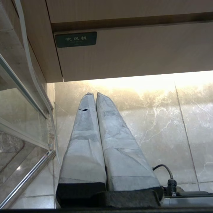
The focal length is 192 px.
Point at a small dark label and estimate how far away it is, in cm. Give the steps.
Pixel: (75, 39)
Edge pixels: (55, 41), (96, 37)
Size in the image = sqrt((96 - 55)^2 + (41 - 37)^2) = 41 px
Actual size ≈ 9.9 cm
Distance from the camera = focal length * actual size / size in the image = 192 * 9.9 / 41 = 46.4 cm
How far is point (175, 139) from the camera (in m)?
0.853
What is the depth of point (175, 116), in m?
0.882
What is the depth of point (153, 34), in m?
0.464
